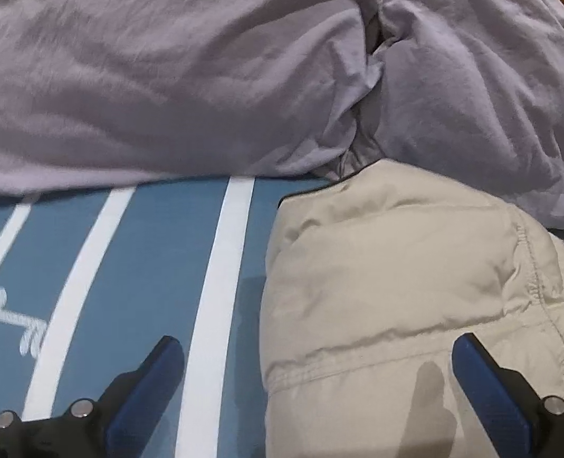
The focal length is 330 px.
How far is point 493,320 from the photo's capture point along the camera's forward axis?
0.343ft

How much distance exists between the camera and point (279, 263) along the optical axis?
187 millimetres

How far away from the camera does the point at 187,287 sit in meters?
0.261

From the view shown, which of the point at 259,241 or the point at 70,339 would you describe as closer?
the point at 70,339

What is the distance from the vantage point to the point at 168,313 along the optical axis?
242mm

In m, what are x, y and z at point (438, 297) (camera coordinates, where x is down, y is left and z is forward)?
(0.026, -0.058, 0.110)

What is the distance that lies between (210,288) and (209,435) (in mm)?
119

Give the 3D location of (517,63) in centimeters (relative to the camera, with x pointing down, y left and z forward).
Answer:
(-19.0, -24.9, 25.1)

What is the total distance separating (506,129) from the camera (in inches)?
11.09

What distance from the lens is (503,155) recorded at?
29.5 cm

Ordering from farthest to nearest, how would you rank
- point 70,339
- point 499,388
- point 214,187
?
point 214,187, point 70,339, point 499,388

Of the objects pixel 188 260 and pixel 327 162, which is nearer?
pixel 188 260

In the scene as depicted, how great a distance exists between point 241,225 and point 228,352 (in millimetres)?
129

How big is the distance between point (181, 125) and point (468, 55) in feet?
1.006

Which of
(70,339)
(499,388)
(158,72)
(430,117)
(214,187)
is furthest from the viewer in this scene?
(214,187)

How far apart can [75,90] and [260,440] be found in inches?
13.58

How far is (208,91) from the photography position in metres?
0.281

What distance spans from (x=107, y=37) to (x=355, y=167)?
308 mm

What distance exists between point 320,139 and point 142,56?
0.685 ft

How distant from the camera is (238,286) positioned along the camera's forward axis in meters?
0.267

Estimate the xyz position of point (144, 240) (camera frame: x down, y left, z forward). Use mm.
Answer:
(9, 131, 289)

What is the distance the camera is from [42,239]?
27.4cm

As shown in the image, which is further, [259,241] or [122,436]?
[259,241]
